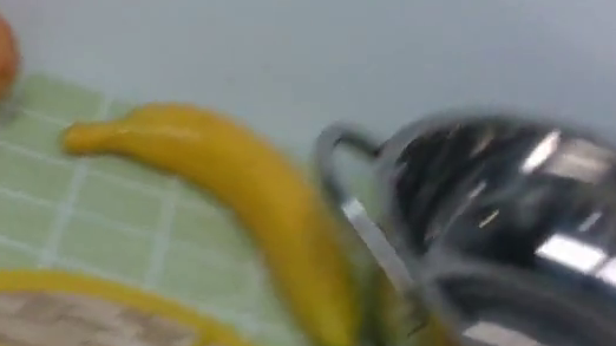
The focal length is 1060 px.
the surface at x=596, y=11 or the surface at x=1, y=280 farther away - the surface at x=596, y=11
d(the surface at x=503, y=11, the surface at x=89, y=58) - 20.4 cm
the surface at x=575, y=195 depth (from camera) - 52.0 cm
